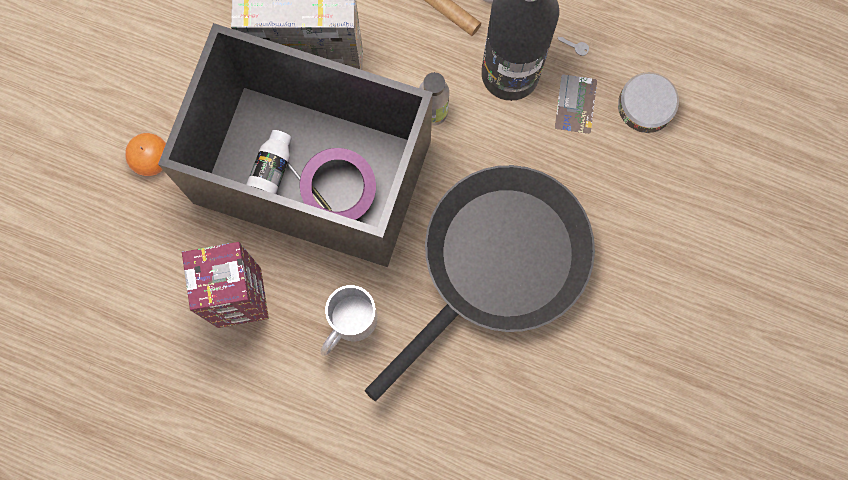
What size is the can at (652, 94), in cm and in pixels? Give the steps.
True size ≈ 9.0 cm
Edge pixels: (631, 127), (665, 77)
Size in the image = √((665 − 631)² + (127 − 77)²) = 60 px
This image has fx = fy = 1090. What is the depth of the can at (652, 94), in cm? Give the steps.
Distance from the camera = focal length × true size / size in the image = 1090 × 9.0 / 60 = 163.5 cm
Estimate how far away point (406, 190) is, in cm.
147.5
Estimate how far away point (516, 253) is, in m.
1.57
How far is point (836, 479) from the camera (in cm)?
151.9
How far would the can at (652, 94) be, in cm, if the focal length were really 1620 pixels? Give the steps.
Distance from the camera = focal length × true size / size in the image = 1620 × 9.0 / 60 = 243.0 cm
